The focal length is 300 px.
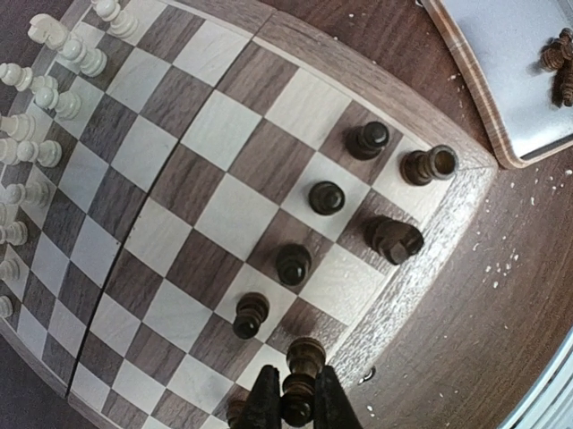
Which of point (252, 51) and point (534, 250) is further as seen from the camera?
point (534, 250)

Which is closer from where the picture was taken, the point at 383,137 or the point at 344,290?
the point at 383,137

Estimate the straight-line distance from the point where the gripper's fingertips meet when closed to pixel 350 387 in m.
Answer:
0.068

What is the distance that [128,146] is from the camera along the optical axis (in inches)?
5.32

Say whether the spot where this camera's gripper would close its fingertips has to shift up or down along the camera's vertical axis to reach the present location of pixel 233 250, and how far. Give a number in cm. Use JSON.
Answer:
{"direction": "up", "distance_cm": 4.0}

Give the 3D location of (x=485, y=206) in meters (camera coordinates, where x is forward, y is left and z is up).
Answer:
(0.158, -0.116, 0.011)

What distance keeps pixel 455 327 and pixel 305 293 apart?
10.5cm

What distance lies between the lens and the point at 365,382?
0.168m

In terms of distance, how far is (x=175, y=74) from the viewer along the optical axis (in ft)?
0.432

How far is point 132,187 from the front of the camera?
136mm

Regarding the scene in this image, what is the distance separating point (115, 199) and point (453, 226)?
0.172 metres

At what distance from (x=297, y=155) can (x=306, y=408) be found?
0.337ft

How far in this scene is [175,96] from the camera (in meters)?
0.133

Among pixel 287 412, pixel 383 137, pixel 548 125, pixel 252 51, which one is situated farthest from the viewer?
pixel 548 125

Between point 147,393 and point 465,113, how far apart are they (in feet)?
0.837

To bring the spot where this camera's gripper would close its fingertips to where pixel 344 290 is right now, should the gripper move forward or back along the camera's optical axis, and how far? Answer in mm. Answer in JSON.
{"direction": "forward", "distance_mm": 46}

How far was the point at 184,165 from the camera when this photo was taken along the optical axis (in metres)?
0.135

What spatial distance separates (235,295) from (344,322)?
0.054 meters

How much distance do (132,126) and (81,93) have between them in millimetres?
48

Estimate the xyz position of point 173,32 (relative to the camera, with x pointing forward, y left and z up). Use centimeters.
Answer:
(13.0, 6.5, 10.2)

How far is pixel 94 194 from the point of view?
137 millimetres

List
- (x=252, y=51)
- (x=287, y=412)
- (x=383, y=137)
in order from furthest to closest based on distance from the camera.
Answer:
1. (x=252, y=51)
2. (x=383, y=137)
3. (x=287, y=412)

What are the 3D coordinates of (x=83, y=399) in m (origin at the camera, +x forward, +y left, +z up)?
(0.148, 0.146, -0.122)

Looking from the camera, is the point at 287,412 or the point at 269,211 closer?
the point at 287,412

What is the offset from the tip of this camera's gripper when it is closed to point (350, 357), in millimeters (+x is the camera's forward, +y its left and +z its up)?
(49, -27, -16)

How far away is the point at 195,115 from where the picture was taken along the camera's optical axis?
13.3 centimetres

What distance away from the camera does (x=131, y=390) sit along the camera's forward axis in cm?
14.6
